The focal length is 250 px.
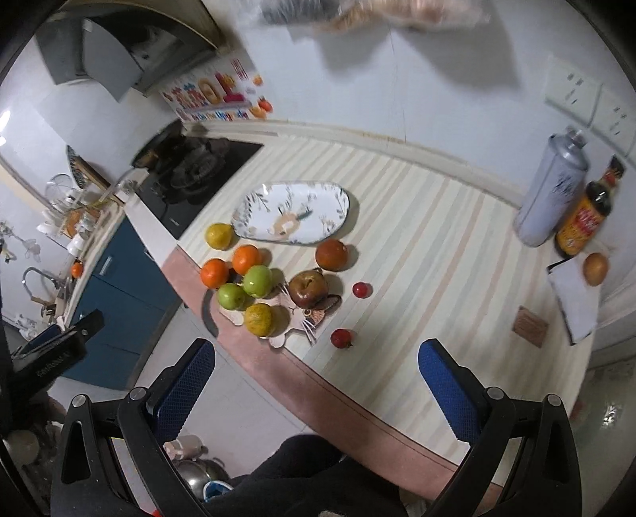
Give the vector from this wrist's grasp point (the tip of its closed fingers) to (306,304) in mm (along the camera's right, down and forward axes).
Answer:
(-17, 17, 259)

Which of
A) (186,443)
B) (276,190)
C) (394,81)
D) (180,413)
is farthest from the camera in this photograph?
(186,443)

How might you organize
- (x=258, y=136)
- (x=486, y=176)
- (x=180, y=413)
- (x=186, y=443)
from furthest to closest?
(x=186, y=443)
(x=258, y=136)
(x=486, y=176)
(x=180, y=413)

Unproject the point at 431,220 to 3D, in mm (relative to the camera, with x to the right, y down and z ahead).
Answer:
(220, -94, 425)

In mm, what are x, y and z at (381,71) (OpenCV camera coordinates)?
(123, -373, 338)

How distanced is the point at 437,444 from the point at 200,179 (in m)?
0.867

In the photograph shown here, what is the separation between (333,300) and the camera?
0.418m

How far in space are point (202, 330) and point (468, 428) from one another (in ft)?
5.250

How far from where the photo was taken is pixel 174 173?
0.728 metres

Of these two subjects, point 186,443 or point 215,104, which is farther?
point 186,443

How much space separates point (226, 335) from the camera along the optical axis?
45.1cm

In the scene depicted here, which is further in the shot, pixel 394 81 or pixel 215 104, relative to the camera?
pixel 215 104

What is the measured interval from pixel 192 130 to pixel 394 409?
4.696 ft

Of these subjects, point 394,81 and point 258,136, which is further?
point 258,136

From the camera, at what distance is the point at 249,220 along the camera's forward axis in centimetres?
55.6

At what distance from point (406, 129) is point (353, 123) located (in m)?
0.142

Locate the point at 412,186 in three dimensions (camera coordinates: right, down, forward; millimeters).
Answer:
(204, -178, 472)

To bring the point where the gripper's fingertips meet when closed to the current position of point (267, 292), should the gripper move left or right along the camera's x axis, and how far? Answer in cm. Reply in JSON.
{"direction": "left", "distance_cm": 8.9}

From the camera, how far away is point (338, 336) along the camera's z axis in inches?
14.47

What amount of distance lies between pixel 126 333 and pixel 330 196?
1.583 m

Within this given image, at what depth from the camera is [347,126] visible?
54.1 cm

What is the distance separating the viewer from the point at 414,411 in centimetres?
30.1

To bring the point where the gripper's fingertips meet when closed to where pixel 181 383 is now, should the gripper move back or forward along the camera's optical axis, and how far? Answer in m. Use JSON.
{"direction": "back", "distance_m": 0.048}

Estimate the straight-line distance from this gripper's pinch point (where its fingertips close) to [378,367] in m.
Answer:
0.264

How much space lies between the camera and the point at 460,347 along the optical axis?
320mm

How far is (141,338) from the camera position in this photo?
1350mm

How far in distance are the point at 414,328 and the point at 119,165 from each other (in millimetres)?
1466
